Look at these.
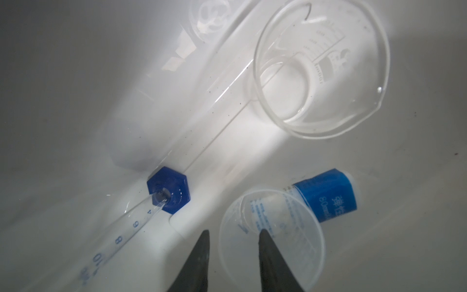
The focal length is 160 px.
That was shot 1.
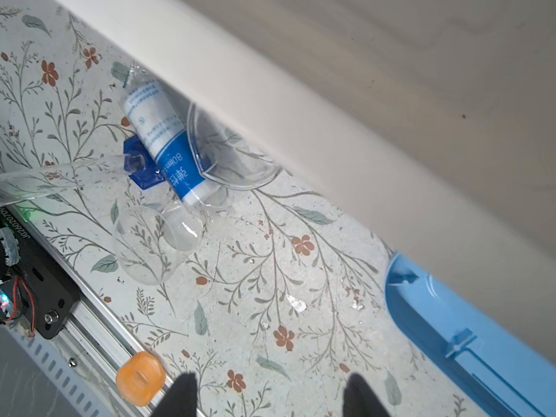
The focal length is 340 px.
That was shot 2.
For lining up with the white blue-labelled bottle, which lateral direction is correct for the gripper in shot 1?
right
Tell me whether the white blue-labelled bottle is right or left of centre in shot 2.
left
